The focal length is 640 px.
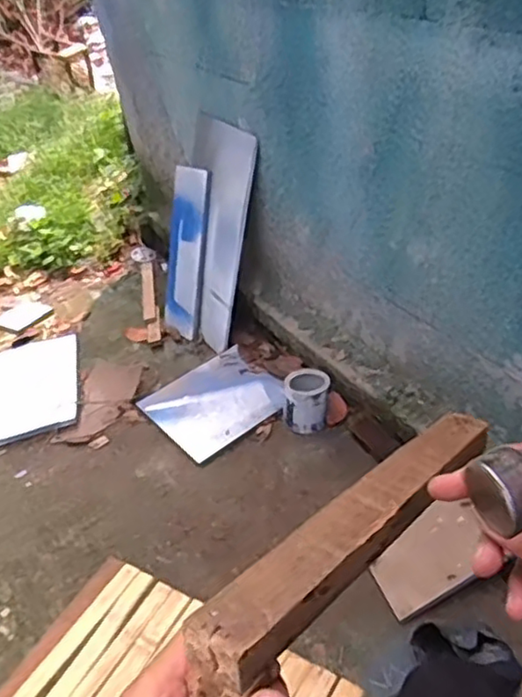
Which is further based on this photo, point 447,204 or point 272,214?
point 272,214

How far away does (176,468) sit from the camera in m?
1.619

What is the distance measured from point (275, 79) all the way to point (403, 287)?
54.5cm

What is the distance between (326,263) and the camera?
64.80 inches

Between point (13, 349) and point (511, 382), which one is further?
point (13, 349)

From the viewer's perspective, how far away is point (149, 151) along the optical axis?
7.505 ft

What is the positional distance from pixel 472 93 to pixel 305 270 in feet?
2.690

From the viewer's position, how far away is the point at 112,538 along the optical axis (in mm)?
1471

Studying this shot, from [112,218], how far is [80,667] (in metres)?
2.153

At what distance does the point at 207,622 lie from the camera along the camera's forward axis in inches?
10.54

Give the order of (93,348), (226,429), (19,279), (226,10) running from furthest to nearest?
(19,279), (93,348), (226,429), (226,10)

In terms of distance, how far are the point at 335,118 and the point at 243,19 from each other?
13.10 inches

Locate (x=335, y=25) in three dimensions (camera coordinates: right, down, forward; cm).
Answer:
(13.7, -59.3, 118.4)

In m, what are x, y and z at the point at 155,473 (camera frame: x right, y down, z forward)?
(-0.265, 0.313, 1.613)

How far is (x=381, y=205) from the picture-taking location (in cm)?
132.7

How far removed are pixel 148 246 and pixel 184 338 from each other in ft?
2.384

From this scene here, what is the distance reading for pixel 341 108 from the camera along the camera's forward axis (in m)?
1.289

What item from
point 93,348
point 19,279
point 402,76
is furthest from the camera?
point 19,279

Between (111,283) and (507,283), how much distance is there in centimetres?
165.6

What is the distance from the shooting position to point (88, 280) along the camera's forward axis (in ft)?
8.108

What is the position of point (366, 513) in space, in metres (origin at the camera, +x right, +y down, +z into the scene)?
(0.056, 0.087, 0.335)

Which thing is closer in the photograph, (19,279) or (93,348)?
(93,348)

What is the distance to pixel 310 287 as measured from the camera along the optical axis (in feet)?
5.836
